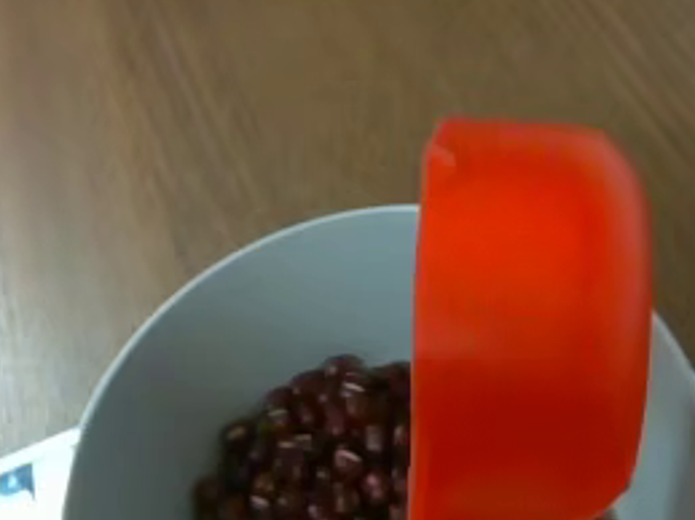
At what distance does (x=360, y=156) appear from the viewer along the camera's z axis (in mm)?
332

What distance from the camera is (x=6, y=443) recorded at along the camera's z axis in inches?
11.12

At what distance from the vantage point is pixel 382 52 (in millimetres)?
367

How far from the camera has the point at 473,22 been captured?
0.368 m

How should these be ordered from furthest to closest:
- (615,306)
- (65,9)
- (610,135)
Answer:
(65,9) > (610,135) > (615,306)

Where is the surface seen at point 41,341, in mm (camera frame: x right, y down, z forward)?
(-104, 29, 306)

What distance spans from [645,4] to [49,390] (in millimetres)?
270

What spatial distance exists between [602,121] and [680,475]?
0.192 meters

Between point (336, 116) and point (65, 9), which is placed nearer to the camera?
point (336, 116)

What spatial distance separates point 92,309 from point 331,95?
12.5 centimetres

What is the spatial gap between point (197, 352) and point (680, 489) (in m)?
0.104

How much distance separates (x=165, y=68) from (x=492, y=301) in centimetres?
31.3

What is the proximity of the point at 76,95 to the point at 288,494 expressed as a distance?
0.255 meters

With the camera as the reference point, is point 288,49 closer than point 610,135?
No

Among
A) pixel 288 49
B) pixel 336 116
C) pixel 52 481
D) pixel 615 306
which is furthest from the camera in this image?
pixel 288 49

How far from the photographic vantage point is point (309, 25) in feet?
1.273

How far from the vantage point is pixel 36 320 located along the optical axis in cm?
31.3

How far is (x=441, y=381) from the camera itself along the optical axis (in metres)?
0.103

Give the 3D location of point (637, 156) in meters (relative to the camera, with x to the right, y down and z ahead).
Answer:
(0.103, -0.036, 0.305)

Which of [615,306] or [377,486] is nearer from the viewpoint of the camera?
[615,306]

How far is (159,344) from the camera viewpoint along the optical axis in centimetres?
18.7

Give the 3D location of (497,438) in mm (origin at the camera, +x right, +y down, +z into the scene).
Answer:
(18, 21, 102)

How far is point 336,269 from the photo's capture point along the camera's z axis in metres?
0.200
